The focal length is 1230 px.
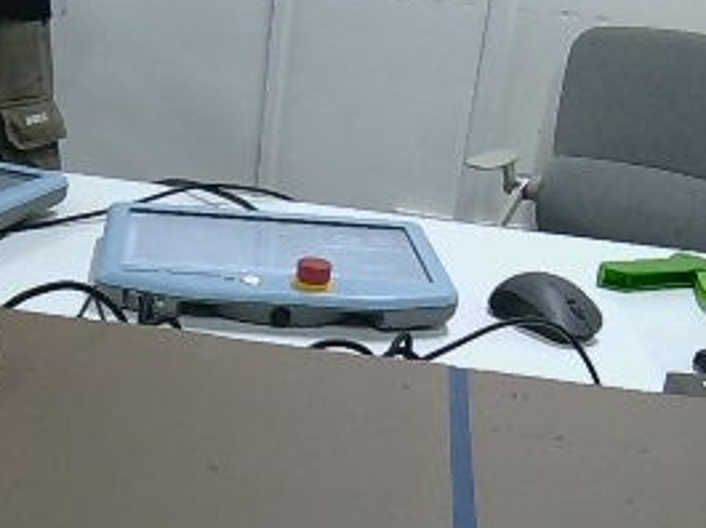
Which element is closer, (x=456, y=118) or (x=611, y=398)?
(x=611, y=398)

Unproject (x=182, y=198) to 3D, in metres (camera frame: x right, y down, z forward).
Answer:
(-0.174, -0.066, 1.271)

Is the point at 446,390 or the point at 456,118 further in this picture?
the point at 456,118

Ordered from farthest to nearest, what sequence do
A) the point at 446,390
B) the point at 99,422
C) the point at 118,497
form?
1. the point at 446,390
2. the point at 99,422
3. the point at 118,497

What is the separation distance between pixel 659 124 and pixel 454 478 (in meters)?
1.84

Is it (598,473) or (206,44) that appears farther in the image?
(206,44)

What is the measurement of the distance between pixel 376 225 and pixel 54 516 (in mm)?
740

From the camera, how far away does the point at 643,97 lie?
7.513 feet

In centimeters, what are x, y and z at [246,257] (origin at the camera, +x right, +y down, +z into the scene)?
(-9.1, -0.5, 105.7)

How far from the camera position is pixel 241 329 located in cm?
96.8

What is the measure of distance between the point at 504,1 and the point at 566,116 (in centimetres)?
29.0

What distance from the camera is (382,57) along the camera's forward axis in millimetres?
2536

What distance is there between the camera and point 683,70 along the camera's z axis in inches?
88.49

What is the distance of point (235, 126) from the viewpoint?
101.77 inches

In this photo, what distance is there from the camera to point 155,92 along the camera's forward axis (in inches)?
101.14

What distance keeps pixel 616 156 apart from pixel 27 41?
3.713ft

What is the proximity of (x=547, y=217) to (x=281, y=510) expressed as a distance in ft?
6.11

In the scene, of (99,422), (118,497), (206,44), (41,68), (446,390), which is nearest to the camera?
(118,497)

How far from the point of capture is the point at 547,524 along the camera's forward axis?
51.9cm

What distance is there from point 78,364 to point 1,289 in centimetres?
40.4

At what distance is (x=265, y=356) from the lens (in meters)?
0.66

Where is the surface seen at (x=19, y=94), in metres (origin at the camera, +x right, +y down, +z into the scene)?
(-0.453, -0.228, 1.704)

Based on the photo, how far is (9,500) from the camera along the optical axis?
0.48m
